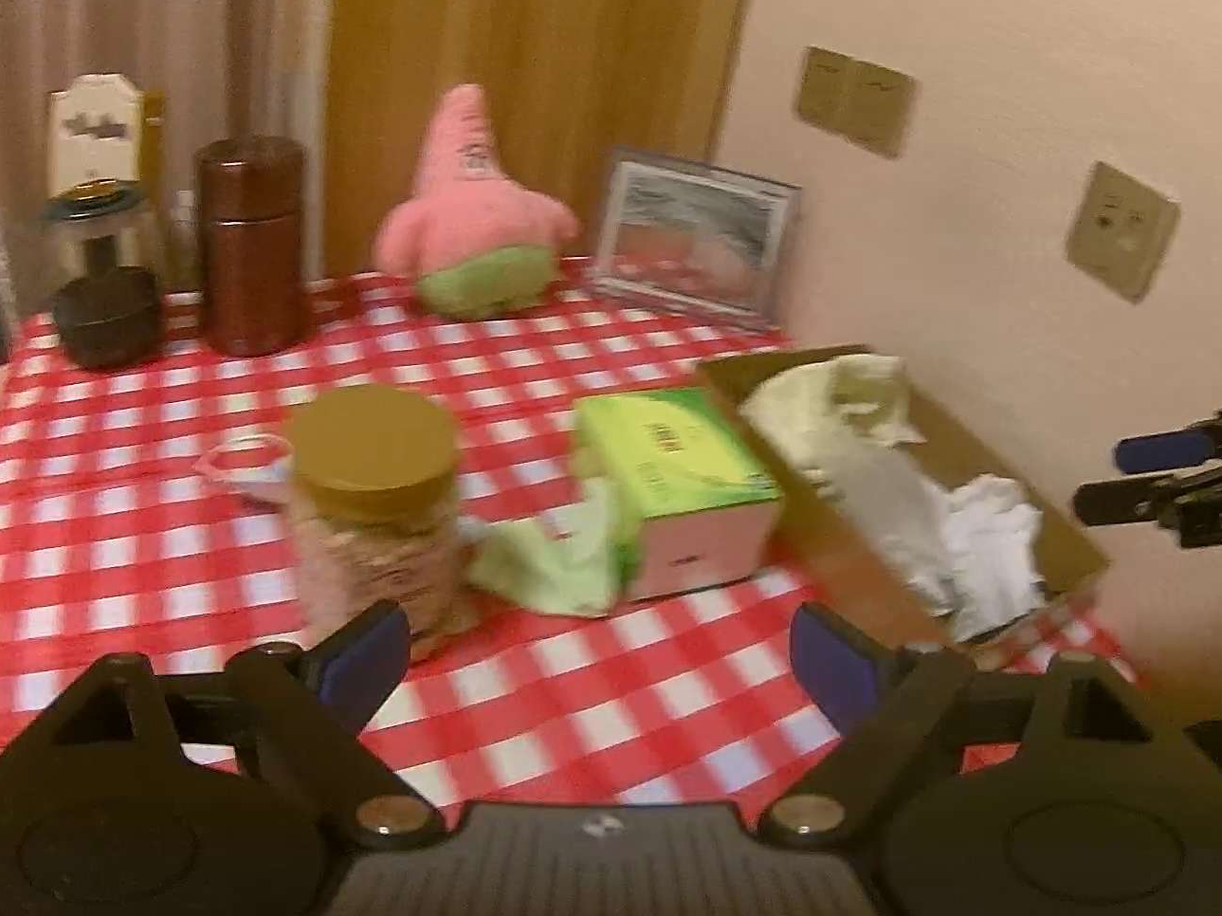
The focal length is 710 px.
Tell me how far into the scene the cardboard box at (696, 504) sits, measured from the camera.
about 424 mm
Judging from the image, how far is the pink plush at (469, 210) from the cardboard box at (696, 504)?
about 409 mm
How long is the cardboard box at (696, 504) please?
about 147 mm
